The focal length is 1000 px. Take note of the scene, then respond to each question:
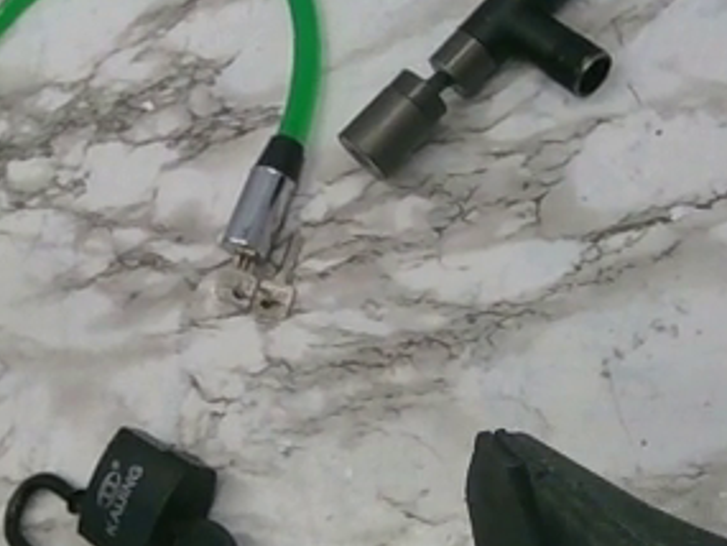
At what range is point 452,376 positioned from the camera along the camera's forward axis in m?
0.401

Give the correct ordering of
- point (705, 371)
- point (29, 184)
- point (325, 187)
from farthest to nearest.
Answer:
point (29, 184) > point (325, 187) > point (705, 371)

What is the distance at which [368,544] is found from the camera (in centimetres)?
38.7

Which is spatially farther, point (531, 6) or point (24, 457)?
point (24, 457)

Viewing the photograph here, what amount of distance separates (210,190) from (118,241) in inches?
2.25

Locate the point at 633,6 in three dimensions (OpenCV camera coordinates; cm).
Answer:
(10.9, -10.9, 43.5)

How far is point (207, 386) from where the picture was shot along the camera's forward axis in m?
0.447

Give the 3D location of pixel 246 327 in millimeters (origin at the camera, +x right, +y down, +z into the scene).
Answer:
(-54, 25, 451)

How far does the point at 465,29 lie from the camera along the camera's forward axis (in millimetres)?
440

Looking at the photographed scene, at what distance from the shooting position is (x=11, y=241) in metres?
0.541

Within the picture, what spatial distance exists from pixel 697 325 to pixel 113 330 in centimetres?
26.6

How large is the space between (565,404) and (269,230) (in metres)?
0.152

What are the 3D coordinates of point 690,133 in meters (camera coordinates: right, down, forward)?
(0.122, -0.052, 0.402)

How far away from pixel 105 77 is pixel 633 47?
28.7 cm

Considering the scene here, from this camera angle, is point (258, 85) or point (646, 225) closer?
point (646, 225)

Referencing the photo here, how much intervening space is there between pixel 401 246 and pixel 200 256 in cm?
10.5

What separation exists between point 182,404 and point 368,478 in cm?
10.1

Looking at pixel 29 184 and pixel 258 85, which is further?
pixel 29 184

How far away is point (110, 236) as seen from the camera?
0.508 meters

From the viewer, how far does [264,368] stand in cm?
43.9

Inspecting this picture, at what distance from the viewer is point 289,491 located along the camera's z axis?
41.0 centimetres

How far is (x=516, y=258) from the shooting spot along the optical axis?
16.20 inches

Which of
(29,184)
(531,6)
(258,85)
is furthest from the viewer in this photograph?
(29,184)
